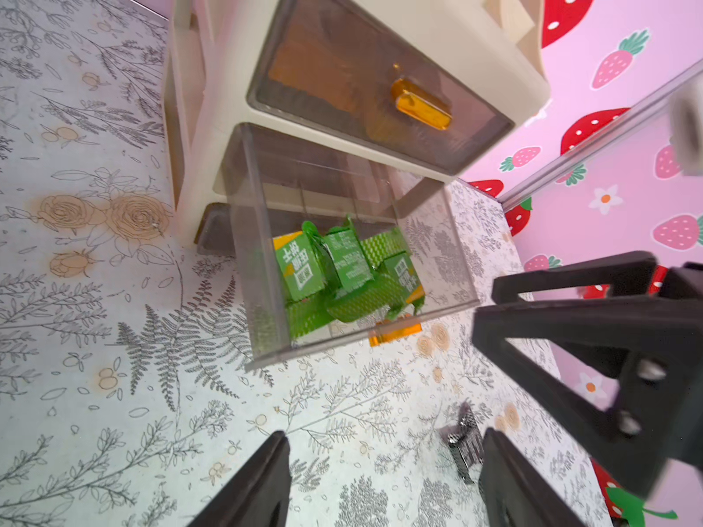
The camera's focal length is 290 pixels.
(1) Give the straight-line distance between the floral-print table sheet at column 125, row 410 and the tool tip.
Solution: Right now, the floral-print table sheet is 20.8 cm from the gripper tips.
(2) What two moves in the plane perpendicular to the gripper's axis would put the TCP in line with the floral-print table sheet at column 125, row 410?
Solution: To line the gripper up with the floral-print table sheet at column 125, row 410 in its own frame, it should move 17.8 cm left and 7.8 cm down.
